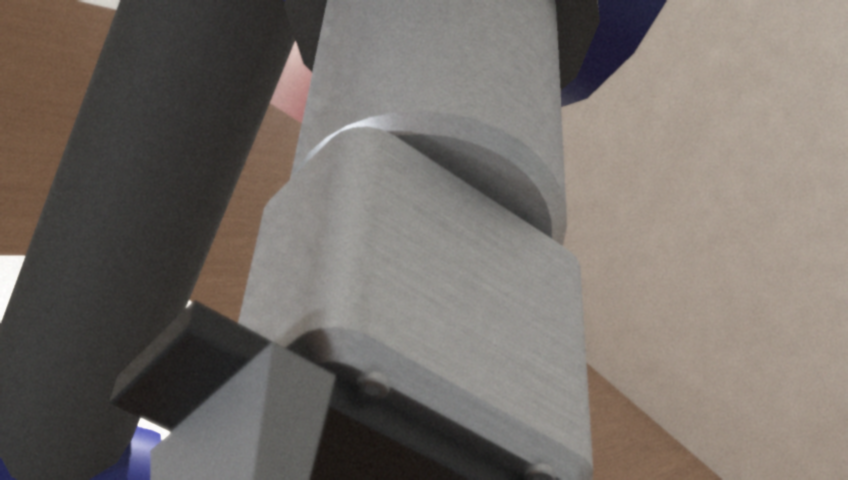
Query: Report the depth value at the point at column 573, row 384. (Unit: meters) Leave out the unit.
Result: 0.201
Query: Could you work out the distance between the point at column 573, row 384 and the point at column 25, row 160 in meters? Leave out the unit.
Result: 3.577
Query: What depth does the camera see the point at column 431, row 210 at in meters? Leave out the unit.
Result: 0.203
Query: What's the length of the vector from the point at column 431, row 210 to the point at column 525, row 248 in meters? Leave out the unit.
Result: 0.023
Query: Range to the point at column 305, row 329 in meters? Leave out the unit.
Result: 0.174
